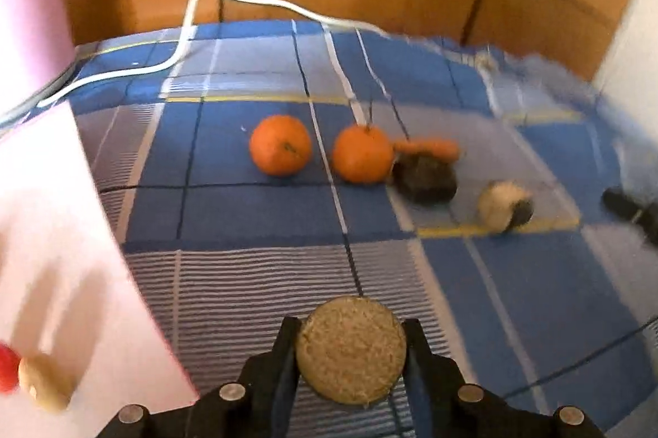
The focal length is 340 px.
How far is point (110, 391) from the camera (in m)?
0.113
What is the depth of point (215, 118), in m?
0.248
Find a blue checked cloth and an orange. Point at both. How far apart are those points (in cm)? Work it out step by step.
Blue checked cloth: pixel (558, 312), depth ≈ 18.9 cm
Orange: pixel (279, 141), depth ≈ 19.8 cm
Offset across the image ≈ 20.7 cm
Depth offset = 19.8 - 18.9 = 0.9 cm
Distance = sqrt(offset across the image^2 + depth offset^2) = sqrt(20.7^2 + 0.9^2) = 20.7 cm
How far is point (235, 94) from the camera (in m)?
0.274
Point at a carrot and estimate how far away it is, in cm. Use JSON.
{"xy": [443, 149], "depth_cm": 25.4}
